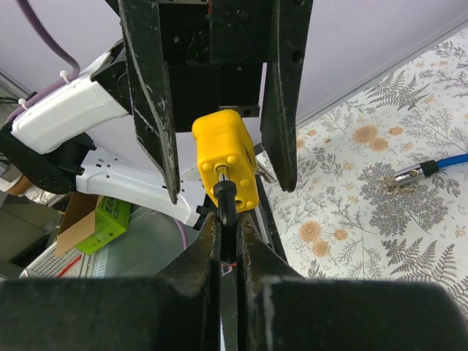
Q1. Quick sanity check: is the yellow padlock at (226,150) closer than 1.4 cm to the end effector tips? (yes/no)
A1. No.

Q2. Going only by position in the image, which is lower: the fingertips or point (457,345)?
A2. Point (457,345).

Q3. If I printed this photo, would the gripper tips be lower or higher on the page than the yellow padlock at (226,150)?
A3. Lower.

